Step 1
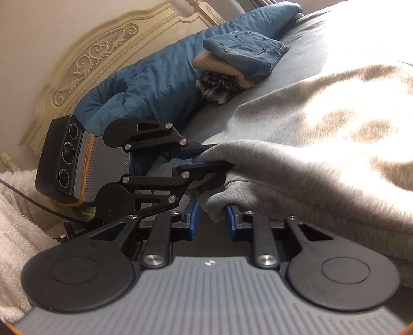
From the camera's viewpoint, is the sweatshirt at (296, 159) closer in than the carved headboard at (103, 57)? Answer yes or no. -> yes
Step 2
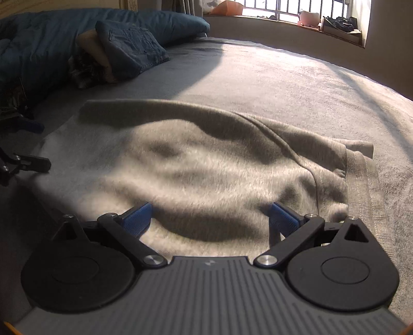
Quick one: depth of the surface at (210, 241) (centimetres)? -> 14.4 cm
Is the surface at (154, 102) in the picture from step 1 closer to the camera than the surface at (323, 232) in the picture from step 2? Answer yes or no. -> no
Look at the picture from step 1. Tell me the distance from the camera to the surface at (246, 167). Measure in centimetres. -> 17.9 cm
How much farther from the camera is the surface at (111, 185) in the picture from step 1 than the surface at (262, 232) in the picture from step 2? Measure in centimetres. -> 4.4 cm
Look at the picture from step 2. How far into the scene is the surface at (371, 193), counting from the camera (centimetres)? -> 14.1 cm
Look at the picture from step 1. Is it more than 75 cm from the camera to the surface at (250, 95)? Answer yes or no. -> no
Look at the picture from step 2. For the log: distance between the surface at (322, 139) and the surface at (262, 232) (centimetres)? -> 13.0 cm
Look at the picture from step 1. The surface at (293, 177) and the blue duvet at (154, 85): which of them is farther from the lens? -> the blue duvet at (154, 85)
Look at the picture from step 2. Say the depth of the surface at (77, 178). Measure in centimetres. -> 18.6 cm
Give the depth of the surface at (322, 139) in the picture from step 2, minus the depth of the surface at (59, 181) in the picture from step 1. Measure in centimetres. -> 5.4 cm
